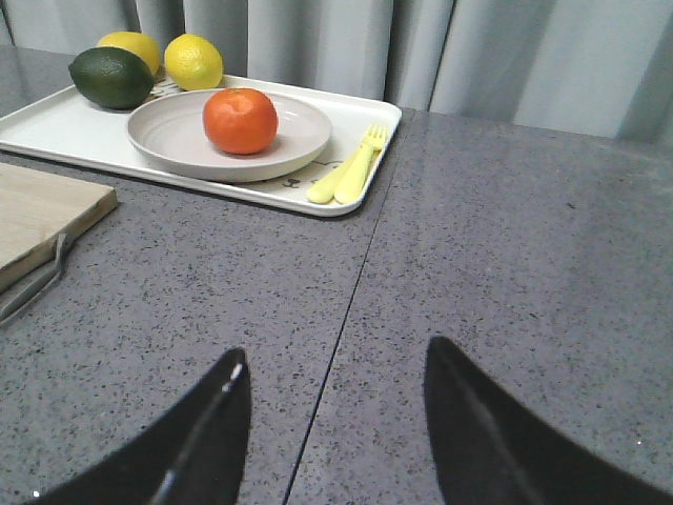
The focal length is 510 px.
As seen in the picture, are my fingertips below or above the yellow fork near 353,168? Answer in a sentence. The fingertips appear below the yellow fork near 353,168 in the picture.
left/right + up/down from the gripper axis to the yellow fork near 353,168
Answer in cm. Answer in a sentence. To center the yellow fork near 353,168 on the tool axis, the gripper moves 1.8 centimetres right and 3.4 centimetres down.
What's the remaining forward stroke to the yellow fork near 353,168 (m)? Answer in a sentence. Along the tool axis, the yellow fork near 353,168 sits beyond the tool tip by 0.374 metres.
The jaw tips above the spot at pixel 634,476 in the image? Yes.
